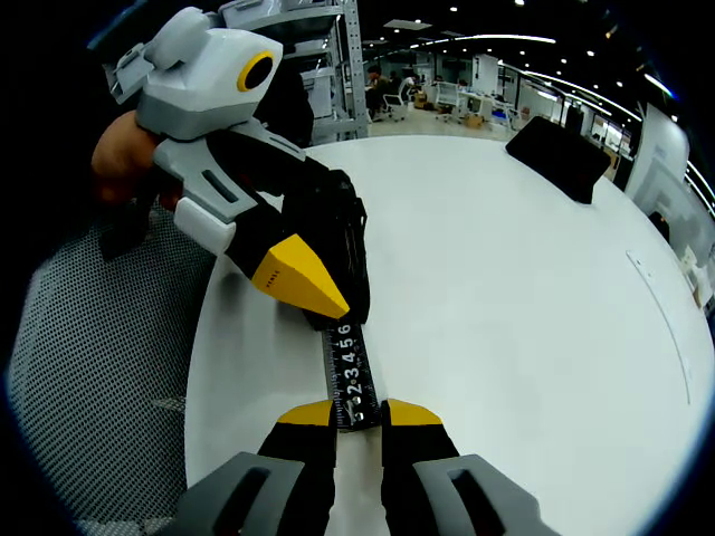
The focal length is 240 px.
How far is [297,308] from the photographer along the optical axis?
0.557 ft

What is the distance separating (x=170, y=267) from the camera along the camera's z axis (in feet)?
0.630

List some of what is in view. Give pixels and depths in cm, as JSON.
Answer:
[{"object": "case", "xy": [335, 223], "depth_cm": 14.0}]

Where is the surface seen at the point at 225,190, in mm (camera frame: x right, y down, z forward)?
(-69, -47, 101)

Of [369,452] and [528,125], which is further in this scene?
[528,125]

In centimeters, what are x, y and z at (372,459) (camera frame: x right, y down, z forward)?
(0.7, 9.6, 10.3)

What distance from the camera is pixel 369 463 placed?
101 mm

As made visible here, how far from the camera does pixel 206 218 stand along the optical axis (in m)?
0.090

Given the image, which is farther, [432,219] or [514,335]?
[432,219]

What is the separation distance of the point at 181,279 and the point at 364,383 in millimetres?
218

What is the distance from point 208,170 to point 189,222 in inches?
1.24

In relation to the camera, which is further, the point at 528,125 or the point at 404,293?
the point at 528,125

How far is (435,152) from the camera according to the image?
345 millimetres

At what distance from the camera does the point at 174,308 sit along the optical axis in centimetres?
18.2

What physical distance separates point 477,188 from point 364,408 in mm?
280

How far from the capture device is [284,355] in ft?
0.481

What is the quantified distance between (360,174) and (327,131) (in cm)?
81.5

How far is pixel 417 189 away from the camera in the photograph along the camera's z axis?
26.0 cm
